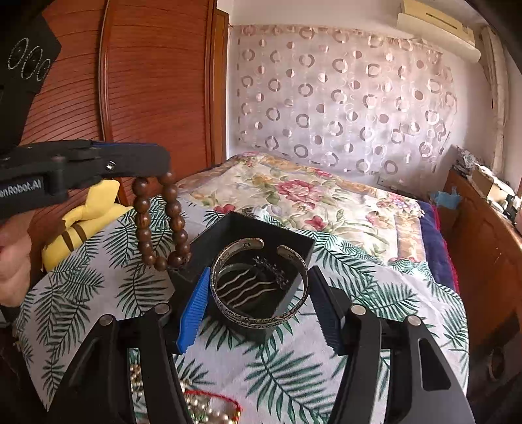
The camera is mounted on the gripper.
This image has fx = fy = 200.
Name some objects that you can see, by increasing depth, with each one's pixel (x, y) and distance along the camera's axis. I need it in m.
1. silver hair comb: [252, 281], 0.236 m
2. black box: [233, 226], 0.284 m
3. floral blanket: [386, 225], 0.845 m
4. patterned curtain: [346, 102], 1.501 m

